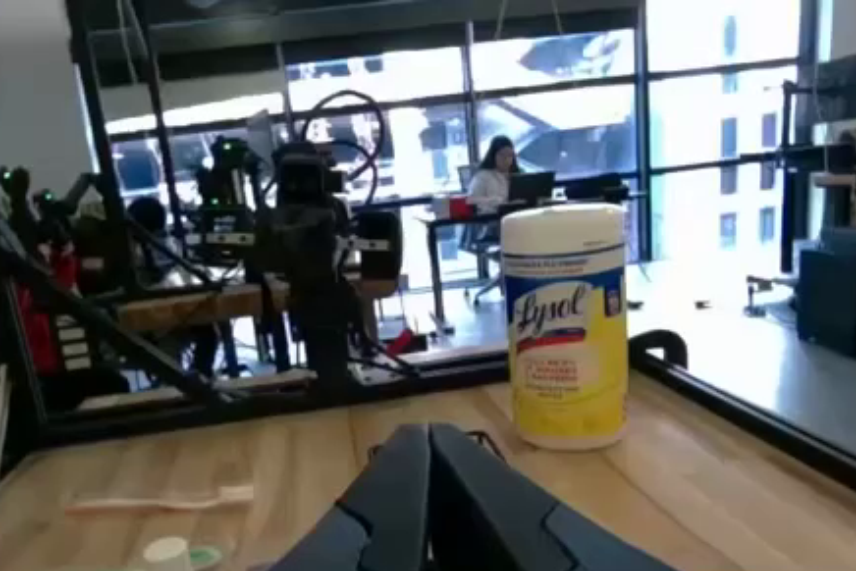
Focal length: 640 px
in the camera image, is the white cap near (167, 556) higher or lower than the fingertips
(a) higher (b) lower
(b) lower

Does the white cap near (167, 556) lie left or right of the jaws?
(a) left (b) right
(a) left

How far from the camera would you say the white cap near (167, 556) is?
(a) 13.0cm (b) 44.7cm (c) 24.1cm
(b) 44.7cm

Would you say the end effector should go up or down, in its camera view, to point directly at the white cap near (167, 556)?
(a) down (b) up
(a) down

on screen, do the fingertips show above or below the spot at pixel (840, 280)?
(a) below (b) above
(a) below

